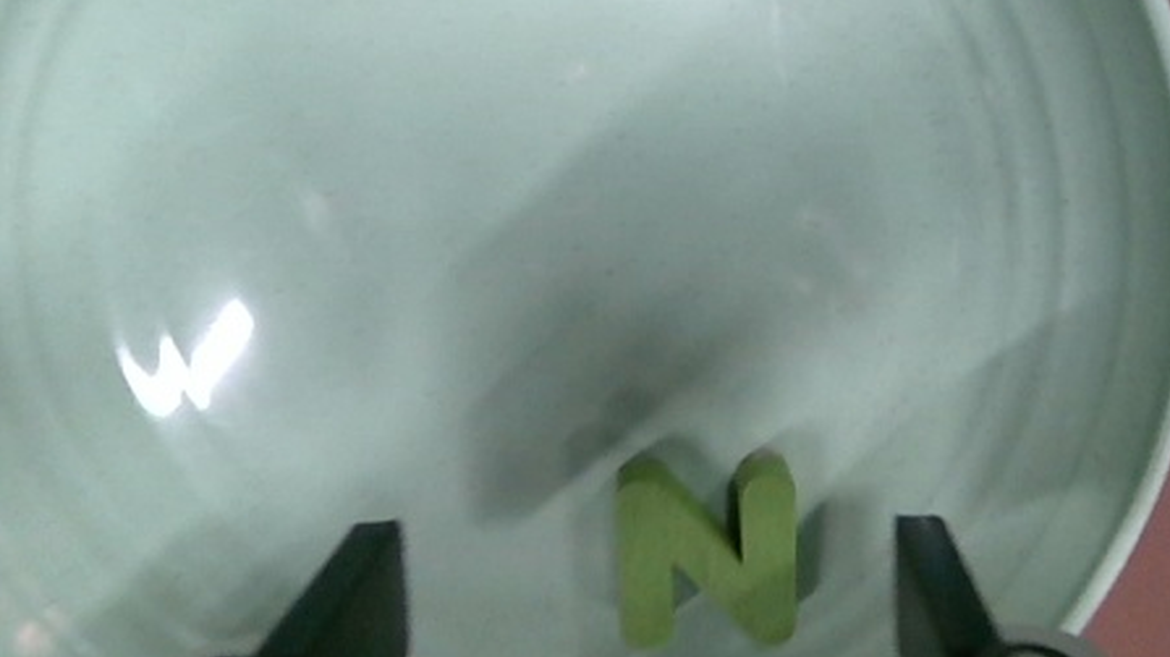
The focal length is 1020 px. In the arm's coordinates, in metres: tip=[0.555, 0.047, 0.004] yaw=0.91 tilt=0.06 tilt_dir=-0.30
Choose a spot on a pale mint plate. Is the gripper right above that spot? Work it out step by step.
Pale mint plate: at (503, 22)
Spot straight below the gripper: (648, 548)
Offset right in the picture: about -0.020 m
Offset up in the picture: about 0.084 m
Picture right, in the arm's axes = (cos(yaw), sin(yaw)) = (cos(0.91), sin(0.91)) = (0.614, 0.790)
Picture up, in the arm's axes = (-sin(yaw), cos(yaw)) = (-0.790, 0.614)
Move = offset right * picture right + offset up * picture up = -0.020 * (0.614, 0.790) + 0.084 * (-0.790, 0.614) = (-0.079, 0.036) m
Goal = tip + move = (0.555, 0.047) + (-0.079, 0.036) = (0.476, 0.083) m
Length of the move = sqrt((-0.079)^2 + 0.036^2) = 0.087 m
Lined up (within 0.02 m)? 0.087 >= 0.02, so no
